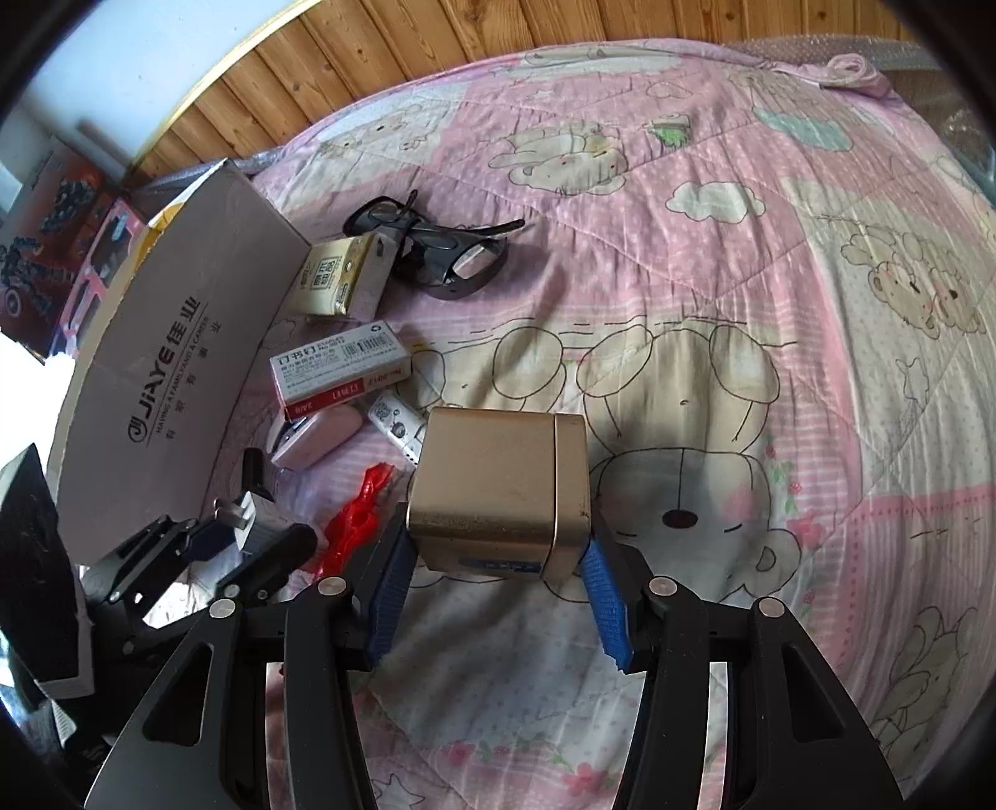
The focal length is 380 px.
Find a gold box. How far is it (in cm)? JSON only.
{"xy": [499, 501], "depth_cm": 10.2}
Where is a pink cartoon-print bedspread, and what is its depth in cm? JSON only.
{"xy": [748, 271], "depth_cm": 15.8}
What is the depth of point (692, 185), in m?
0.189
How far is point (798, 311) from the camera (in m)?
0.142
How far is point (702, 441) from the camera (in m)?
0.139
